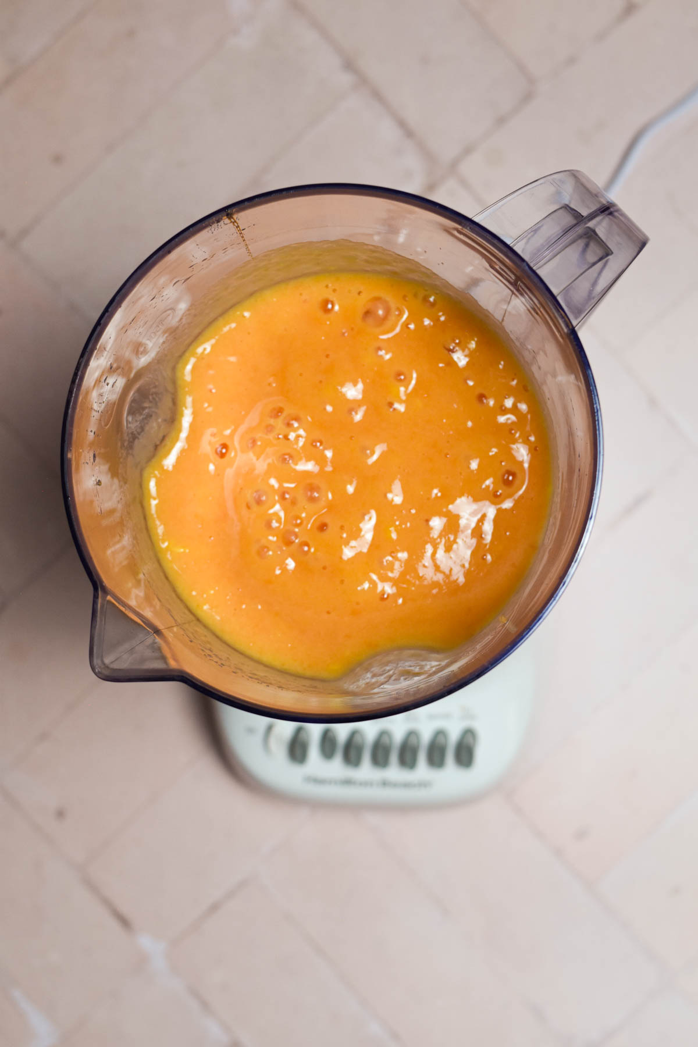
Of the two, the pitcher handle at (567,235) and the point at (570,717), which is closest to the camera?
the pitcher handle at (567,235)

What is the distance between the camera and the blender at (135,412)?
It's roughly 0.391 metres from the lens.

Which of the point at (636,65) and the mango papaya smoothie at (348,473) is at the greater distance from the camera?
I think the point at (636,65).

